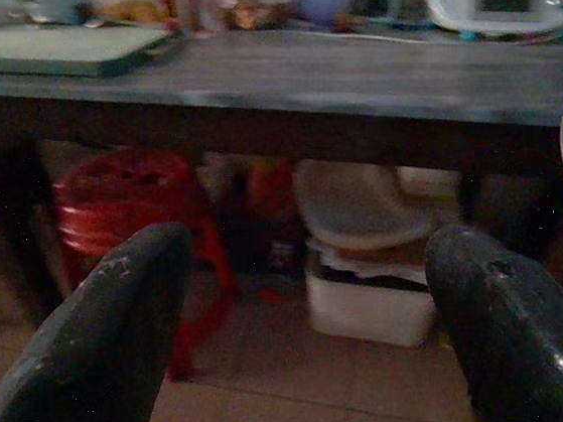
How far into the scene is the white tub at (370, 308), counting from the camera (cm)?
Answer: Approximately 90.8 centimetres
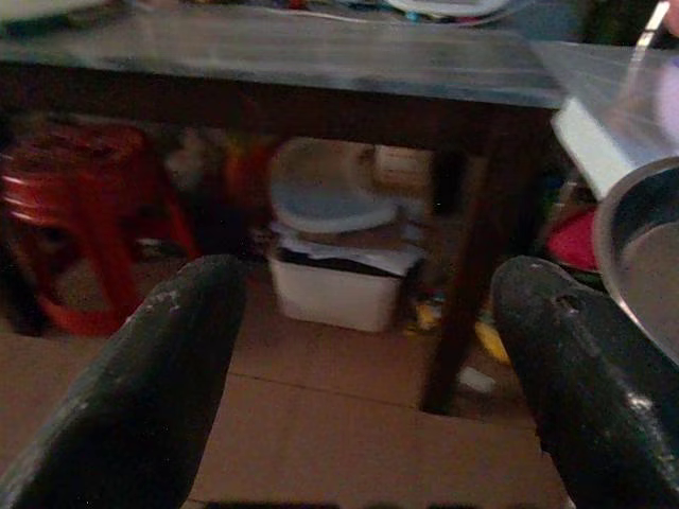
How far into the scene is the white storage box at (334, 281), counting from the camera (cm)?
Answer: Approximately 95.4 centimetres
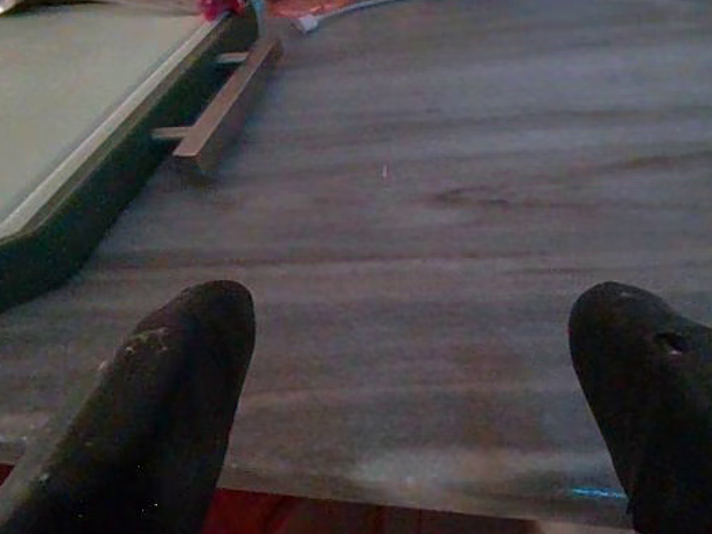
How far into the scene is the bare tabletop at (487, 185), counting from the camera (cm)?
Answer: Approximately 22.5 centimetres
